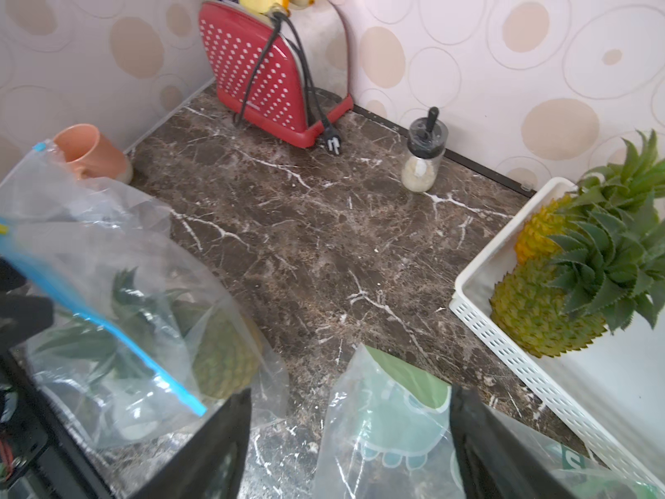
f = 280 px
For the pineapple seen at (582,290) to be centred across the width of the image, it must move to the left.
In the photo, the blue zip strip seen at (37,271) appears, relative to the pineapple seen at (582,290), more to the left.
